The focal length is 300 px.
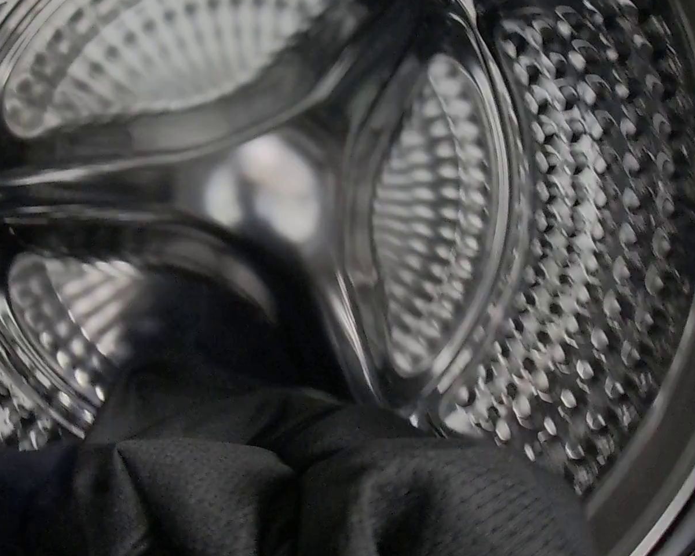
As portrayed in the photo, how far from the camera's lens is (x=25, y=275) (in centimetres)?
13.6

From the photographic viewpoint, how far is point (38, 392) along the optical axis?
0.150 m

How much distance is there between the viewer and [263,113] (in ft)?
0.516

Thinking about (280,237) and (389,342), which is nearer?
(280,237)

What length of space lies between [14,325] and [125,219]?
0.423 feet

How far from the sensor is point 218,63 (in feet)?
0.485

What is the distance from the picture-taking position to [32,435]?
0.130 meters

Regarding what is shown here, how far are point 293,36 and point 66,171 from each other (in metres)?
0.167

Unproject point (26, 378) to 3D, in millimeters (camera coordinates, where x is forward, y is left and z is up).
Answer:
(142, 247, -74)

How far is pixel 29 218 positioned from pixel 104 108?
9.2 centimetres

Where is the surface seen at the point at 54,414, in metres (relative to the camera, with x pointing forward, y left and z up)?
(0.158, 0.239, -0.111)

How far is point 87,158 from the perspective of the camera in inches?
5.36

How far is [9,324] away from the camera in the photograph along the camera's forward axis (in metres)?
0.132

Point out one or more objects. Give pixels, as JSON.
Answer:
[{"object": "drum", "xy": [611, 214]}]

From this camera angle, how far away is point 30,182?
127 mm

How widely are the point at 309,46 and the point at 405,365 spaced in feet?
0.875

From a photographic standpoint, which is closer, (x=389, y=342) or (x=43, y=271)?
(x=43, y=271)
